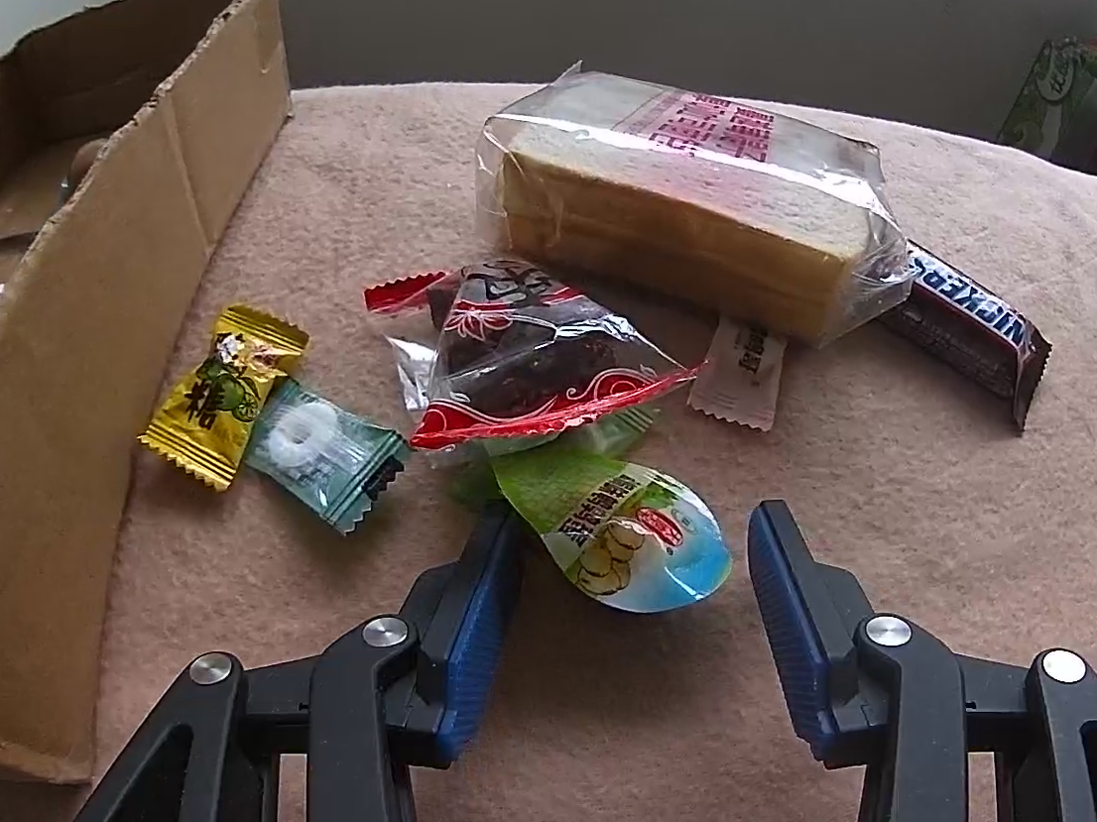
Input: Find the distance between the yellow candy near x=226, y=395 and the camera. Measure in inches. Format: JSON
Output: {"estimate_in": 4.8}
Input: Which is more close to camera, the mint candy near x=315, y=448 or the green tissue box? Format: JSON
Output: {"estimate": "mint candy"}
Input: What distance is the bagged bread loaf from the camera at (inches)? Format: JSON
Output: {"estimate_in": 5.8}
Input: Looking at the small white sachet, how wide is it (inches)? Format: JSON
Output: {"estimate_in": 0.9}
Input: Which is further into the scene, the red-trimmed date packet or the small white sachet? Format: JSON
Output: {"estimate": "small white sachet"}
